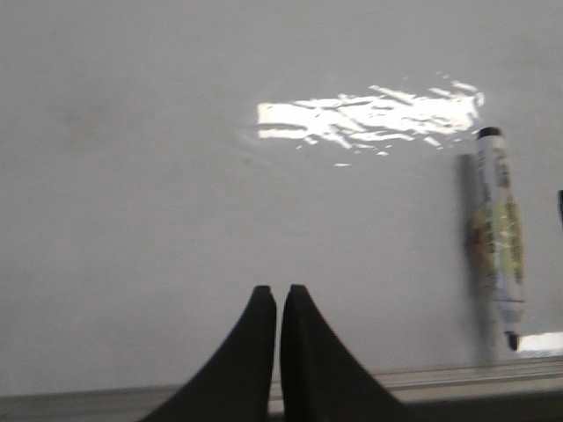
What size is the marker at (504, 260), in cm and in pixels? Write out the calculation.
Actual size ~ 13.0 cm
Edge pixels: (493, 128), (512, 349)
Apparent size = sqrt((512 - 493)**2 + (349 - 128)**2) = 222 px
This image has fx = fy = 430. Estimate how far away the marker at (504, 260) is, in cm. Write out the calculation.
Depth = focal length * actual size / apparent size = 430 * 13.0 / 222 = 25.2 cm
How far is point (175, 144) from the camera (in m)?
0.264
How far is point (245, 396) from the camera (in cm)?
6.7
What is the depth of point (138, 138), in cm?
26.2
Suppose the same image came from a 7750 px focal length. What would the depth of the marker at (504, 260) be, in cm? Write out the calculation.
Depth = focal length * actual size / apparent size = 7750 * 13.0 / 222 = 453.8 cm
